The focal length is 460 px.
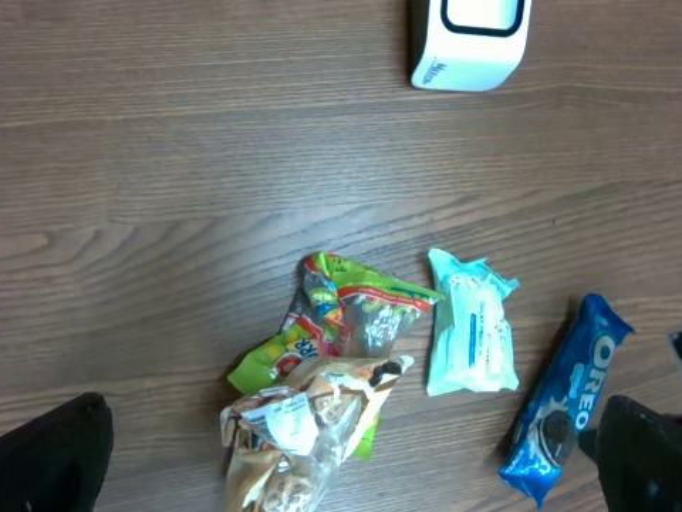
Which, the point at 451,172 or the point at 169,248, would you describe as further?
the point at 451,172

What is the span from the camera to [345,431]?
0.331 meters

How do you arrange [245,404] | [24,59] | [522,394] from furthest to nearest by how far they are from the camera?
1. [522,394]
2. [24,59]
3. [245,404]

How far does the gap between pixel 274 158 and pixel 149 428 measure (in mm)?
250

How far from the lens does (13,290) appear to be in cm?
36.7

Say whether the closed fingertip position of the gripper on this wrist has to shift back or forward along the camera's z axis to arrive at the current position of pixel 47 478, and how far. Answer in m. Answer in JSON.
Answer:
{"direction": "back", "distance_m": 0.018}

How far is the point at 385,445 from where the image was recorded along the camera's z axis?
0.414 metres

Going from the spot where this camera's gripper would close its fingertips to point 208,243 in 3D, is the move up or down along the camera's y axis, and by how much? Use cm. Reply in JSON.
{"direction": "up", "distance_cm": 4.4}

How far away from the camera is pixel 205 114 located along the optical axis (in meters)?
0.401

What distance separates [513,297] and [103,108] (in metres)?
0.405

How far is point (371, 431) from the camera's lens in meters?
0.399

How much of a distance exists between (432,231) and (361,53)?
0.178 metres

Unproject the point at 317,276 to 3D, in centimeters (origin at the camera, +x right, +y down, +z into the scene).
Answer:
(-1.9, 1.7, 37.8)

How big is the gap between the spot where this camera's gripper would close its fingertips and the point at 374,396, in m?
0.258

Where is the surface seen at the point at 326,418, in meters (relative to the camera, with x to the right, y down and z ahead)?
(-0.010, 0.113, 0.319)

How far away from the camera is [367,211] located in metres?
0.422

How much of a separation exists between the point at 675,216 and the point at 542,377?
9.05 inches

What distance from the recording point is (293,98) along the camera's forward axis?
41.5cm

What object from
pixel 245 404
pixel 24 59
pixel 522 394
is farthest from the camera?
pixel 522 394

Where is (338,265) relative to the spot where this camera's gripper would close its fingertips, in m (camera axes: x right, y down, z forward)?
(-0.002, -0.026, 0.292)

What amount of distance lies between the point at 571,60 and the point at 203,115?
371mm

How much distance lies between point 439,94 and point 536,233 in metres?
0.165

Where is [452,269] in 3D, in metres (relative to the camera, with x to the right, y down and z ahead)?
(0.100, 0.012, 0.413)

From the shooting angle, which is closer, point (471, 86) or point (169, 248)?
point (169, 248)

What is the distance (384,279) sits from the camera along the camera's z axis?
0.392 metres

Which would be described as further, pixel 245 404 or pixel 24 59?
pixel 24 59

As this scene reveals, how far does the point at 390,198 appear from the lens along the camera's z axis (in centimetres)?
42.6
